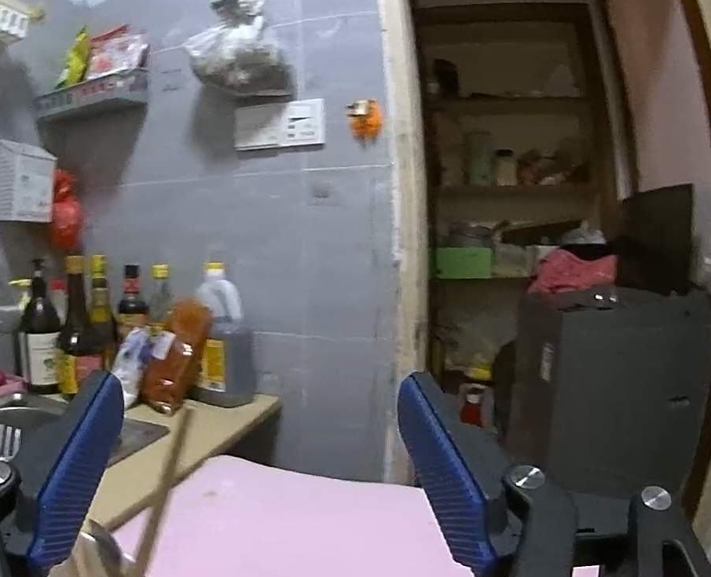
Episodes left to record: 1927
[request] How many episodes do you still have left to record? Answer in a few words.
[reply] 1927 episodes
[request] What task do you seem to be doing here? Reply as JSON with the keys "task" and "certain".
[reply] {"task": "some kind of kitchen work, exact task unclear", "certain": false}
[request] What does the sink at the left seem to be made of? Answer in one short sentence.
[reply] It seems to be made of metal, probably stainless steel.
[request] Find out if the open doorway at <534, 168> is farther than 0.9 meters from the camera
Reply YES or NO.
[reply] YES
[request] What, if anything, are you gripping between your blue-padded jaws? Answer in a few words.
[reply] Nothing that can be seen
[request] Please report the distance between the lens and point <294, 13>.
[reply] 0.818 meters
